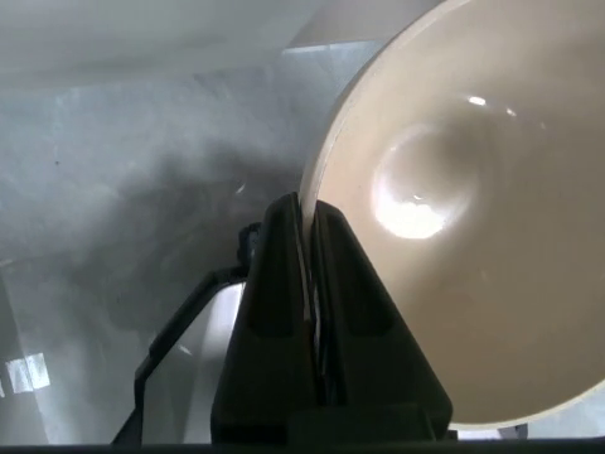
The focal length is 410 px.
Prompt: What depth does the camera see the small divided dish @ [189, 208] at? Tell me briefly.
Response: The camera can't see the small divided dish from here.

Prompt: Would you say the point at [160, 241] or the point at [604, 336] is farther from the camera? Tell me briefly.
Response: The point at [160, 241] is farther.

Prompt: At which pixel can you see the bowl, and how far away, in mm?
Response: [490, 201], 198 millimeters

